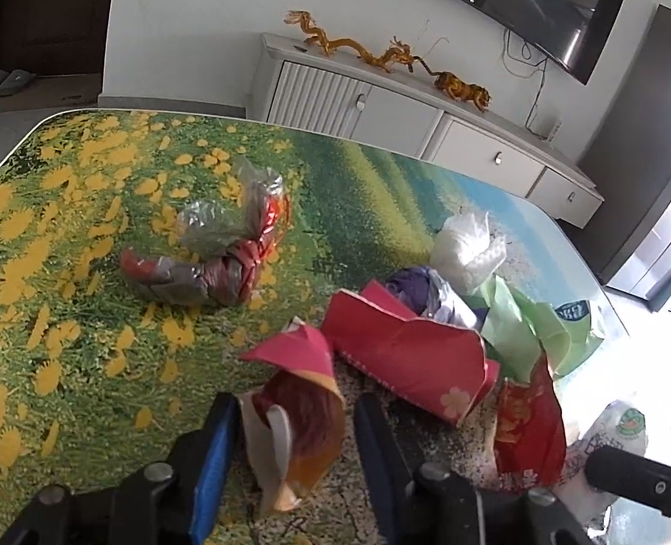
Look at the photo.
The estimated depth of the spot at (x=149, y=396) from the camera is 117 millimetres.
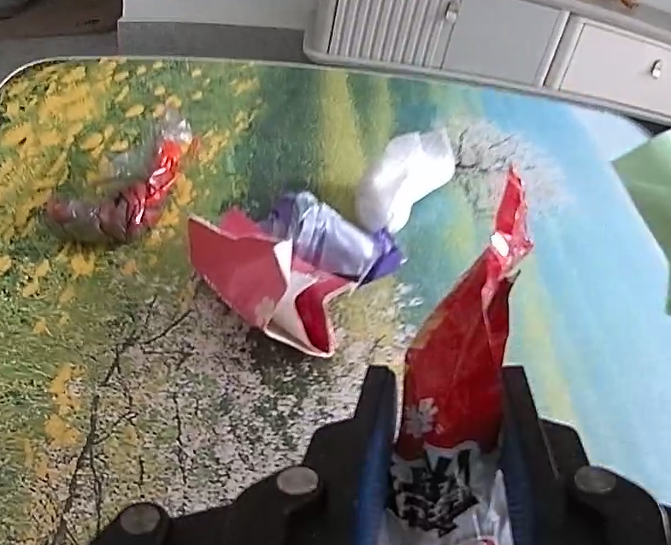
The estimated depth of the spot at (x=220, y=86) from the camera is 373 millimetres.
